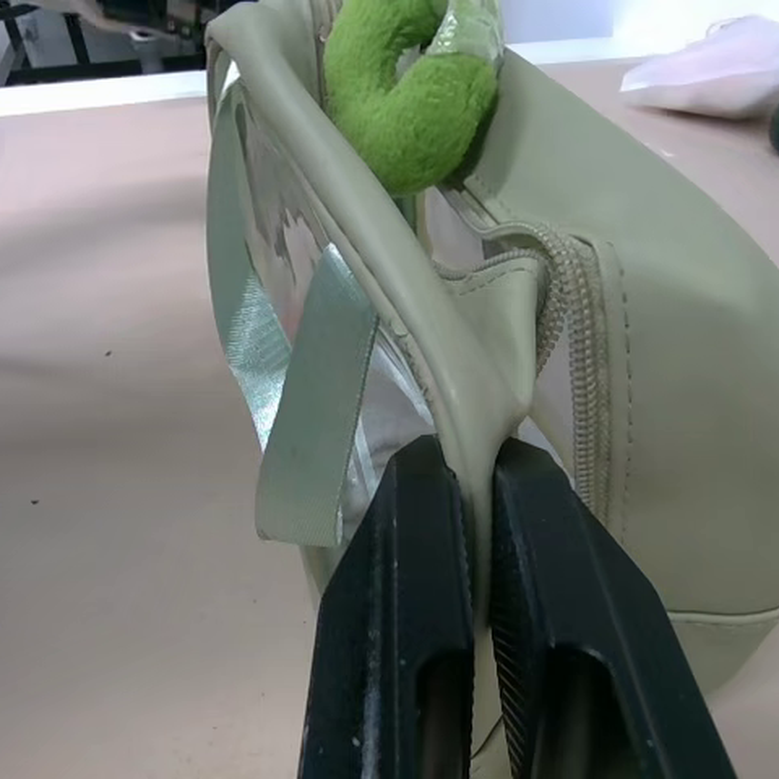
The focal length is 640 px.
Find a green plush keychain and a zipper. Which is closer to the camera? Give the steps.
Green plush keychain: at (413, 125), depth ≈ 11.9 cm
Zipper: at (572, 307), depth ≈ 9.7 cm
Comparison: 9.7 < 11.9
Closer to the camera: zipper
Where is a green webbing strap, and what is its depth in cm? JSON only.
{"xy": [301, 390], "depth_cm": 12.8}
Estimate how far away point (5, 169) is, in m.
0.515
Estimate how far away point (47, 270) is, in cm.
38.8
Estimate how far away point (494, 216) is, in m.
0.118
